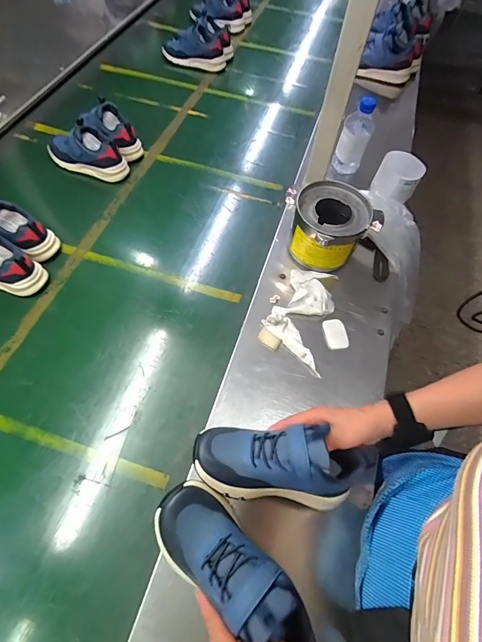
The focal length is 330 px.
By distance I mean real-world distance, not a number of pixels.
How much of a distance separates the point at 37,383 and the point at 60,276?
21.9 cm

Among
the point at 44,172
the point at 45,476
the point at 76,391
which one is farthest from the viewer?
the point at 44,172

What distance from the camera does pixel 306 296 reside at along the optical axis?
63.7cm

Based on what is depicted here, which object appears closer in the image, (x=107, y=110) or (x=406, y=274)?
(x=406, y=274)

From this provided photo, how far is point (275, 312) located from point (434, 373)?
3.304 feet

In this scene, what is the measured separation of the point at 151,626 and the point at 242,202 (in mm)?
768

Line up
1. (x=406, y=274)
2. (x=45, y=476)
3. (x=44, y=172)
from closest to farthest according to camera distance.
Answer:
1. (x=45, y=476)
2. (x=406, y=274)
3. (x=44, y=172)

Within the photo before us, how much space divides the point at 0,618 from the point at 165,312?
18.61 inches

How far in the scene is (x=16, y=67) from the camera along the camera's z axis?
0.96 metres

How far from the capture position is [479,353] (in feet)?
4.50

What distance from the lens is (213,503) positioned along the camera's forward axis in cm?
36.8

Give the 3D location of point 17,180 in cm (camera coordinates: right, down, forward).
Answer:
(-61.6, -38.8, 92.2)

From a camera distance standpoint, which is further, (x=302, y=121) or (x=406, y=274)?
(x=302, y=121)

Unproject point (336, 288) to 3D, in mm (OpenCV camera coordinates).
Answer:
(188, -65, 660)

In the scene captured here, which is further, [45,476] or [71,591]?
[45,476]

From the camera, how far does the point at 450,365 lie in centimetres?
132.9

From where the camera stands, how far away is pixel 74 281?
2.172 ft

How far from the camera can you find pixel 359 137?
758mm

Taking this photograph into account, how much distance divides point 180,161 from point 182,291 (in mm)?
395

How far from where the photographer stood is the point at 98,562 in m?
0.45

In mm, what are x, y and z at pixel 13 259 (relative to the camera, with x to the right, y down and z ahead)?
(-393, -107, 577)

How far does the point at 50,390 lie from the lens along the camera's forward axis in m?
0.56

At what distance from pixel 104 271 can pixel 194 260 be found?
0.18 meters
